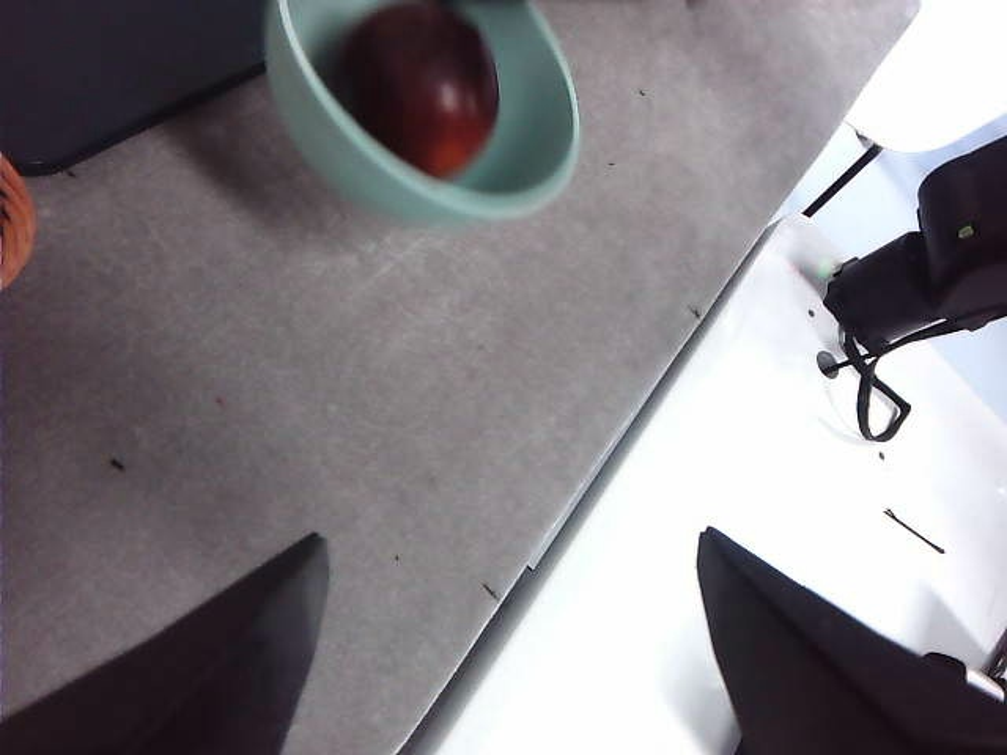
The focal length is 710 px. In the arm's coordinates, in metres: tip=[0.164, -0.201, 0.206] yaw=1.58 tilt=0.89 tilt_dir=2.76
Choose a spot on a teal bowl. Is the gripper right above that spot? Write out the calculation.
Teal bowl: at (523, 169)
Going straight down, the gripper lands at: (315, 645)
Error right in the picture: about 0.054 m
Error up in the picture: about 0.190 m
Picture right, in the arm's axes = (cos(yaw), sin(yaw)) = (cos(1.58), sin(1.58)) = (-0.009, 1.000)
Picture up, in the arm's axes = (-sin(yaw), cos(yaw)) = (-1.000, -0.009)
Move = error right * picture right + error up * picture up = 0.054 * (-0.009, 1.000) + 0.190 * (-1.000, -0.009) = (-0.190, 0.052) m
Target = tip + move = (0.164, -0.201) + (-0.190, 0.052) = (-0.026, -0.149) m
Distance to move = sqrt((-0.190)^2 + 0.052^2) = 0.197 m
Lined up (within 0.02 m)? 0.197 >= 0.02, so no
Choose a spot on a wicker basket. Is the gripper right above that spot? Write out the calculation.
Wicker basket: at (16, 203)
Going straight down, the gripper lands at: (315, 645)
Error right in the picture: about -0.118 m
Error up in the picture: about 0.119 m
Picture right, in the arm's axes = (cos(yaw), sin(yaw)) = (cos(1.58), sin(1.58)) = (-0.009, 1.000)
Picture up, in the arm's axes = (-sin(yaw), cos(yaw)) = (-1.000, -0.009)
Move = error right * picture right + error up * picture up = -0.118 * (-0.009, 1.000) + 0.119 * (-1.000, -0.009) = (-0.118, -0.119) m
Target = tip + move = (0.164, -0.201) + (-0.118, -0.119) = (0.046, -0.320) m
Distance to move = sqrt((-0.118)^2 + (-0.119)^2) = 0.168 m
Lined up (within 0.02 m)? 0.168 >= 0.02, so no
